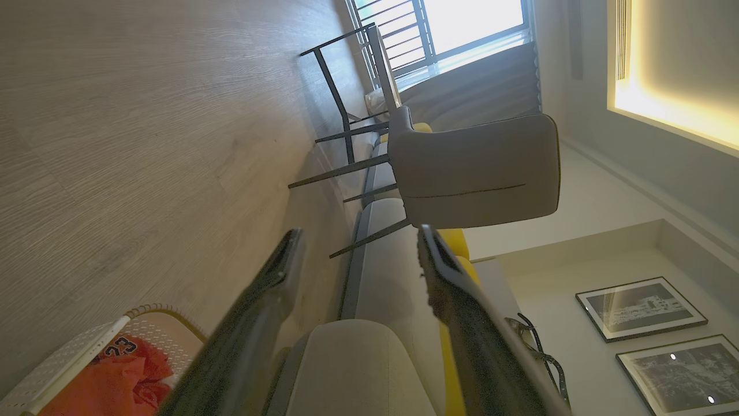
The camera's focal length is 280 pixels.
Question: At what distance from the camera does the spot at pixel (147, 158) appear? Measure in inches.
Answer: 22.2 inches

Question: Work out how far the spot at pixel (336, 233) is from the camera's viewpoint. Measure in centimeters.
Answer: 142.2 centimeters

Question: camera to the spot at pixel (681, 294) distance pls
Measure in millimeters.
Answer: 2010 millimeters

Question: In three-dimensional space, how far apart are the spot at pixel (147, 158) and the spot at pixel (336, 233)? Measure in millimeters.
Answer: 943 millimeters

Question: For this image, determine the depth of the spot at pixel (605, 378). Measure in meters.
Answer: 1.747 meters

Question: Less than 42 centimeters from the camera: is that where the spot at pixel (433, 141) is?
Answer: No

